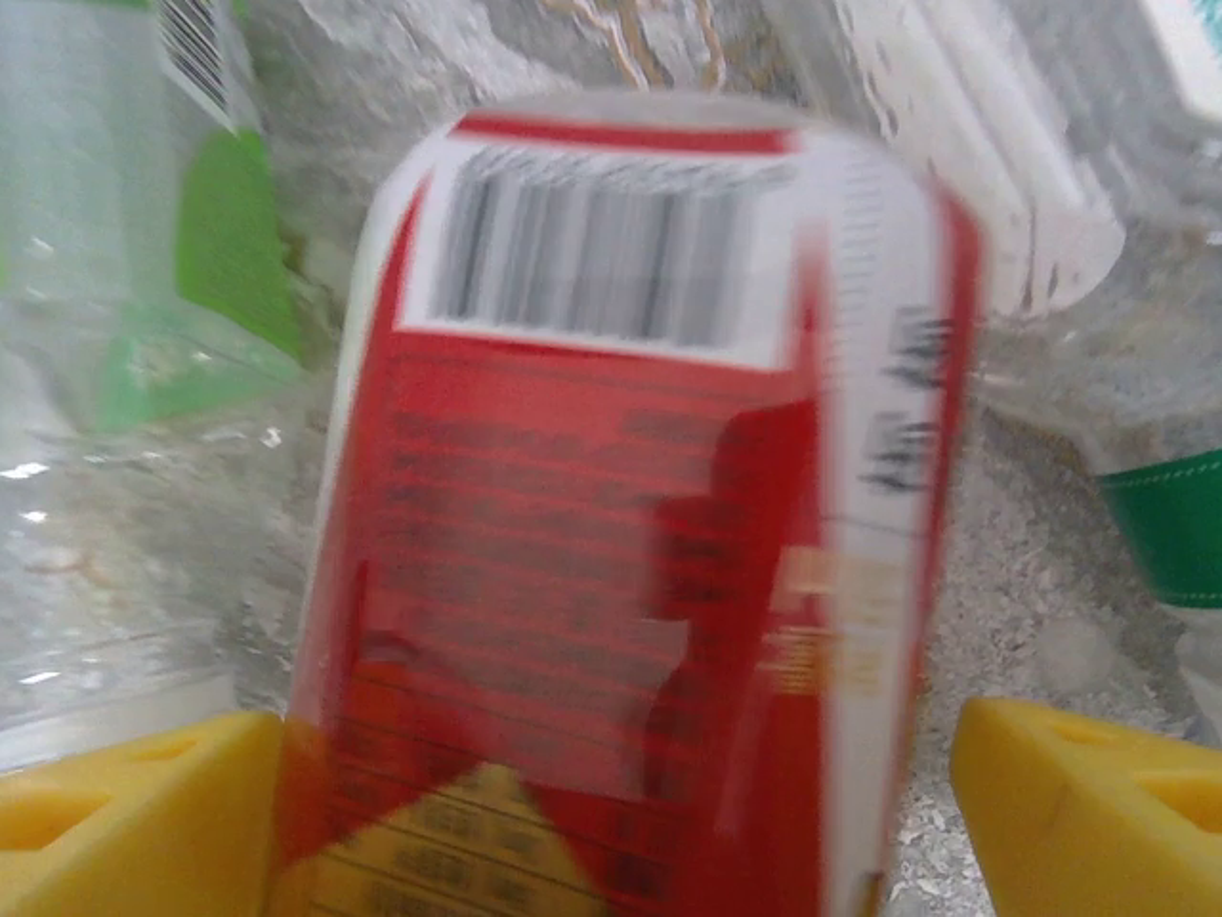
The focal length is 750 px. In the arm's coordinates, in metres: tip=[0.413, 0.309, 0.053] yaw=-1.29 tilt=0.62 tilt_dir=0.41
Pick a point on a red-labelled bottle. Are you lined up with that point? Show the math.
Red-labelled bottle: at (631, 516)
Spot straight below the gripper: (621, 741)
Offset right in the picture ≈ 0.004 m
Offset up in the picture ≈ 0.026 m
Picture right, in the arm's axes = (cos(yaw), sin(yaw)) = (cos(-1.29), sin(-1.29)) = (0.277, -0.961)
Picture up, in the arm's axes = (-sin(yaw), cos(yaw)) = (0.961, 0.277)
Move = offset right × picture right + offset up × picture up = 0.004 × (0.277, -0.961) + 0.026 × (0.961, 0.277) = (0.026, 0.003) m
New position = tip + move = (0.413, 0.309) + (0.026, 0.003) = (0.439, 0.312) m
Length of the move = √(0.026² + 0.003²) = 0.026 m
Lined up (within 0.02 m)? 0.026 ≥ 0.02, so no
